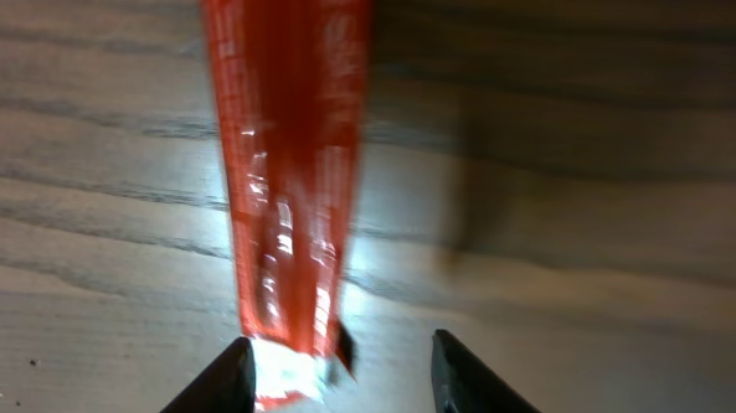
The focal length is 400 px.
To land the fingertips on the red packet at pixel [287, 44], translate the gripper 0.9 cm left, 7.0 cm up and 1.2 cm forward.
